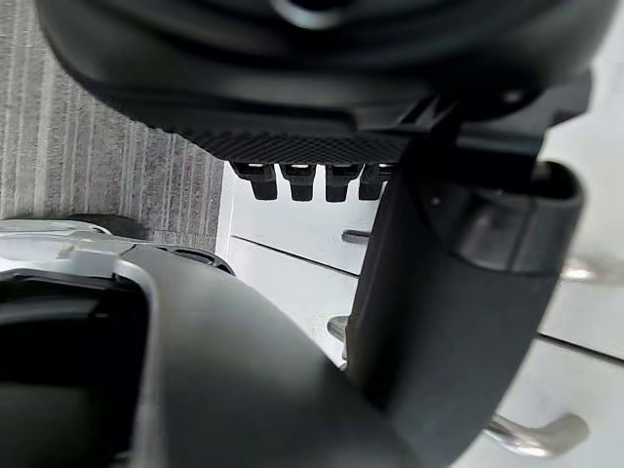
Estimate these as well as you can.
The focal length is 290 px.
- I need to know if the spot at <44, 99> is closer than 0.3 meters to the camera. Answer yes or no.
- No
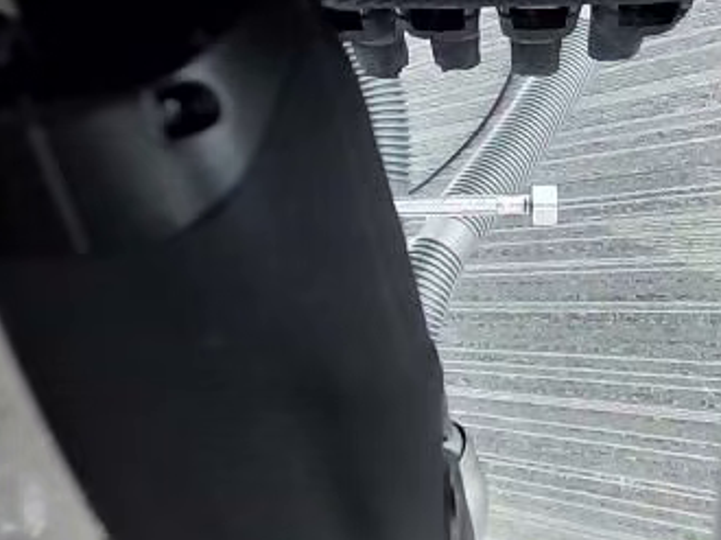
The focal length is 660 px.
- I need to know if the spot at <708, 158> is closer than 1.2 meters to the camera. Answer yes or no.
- Yes
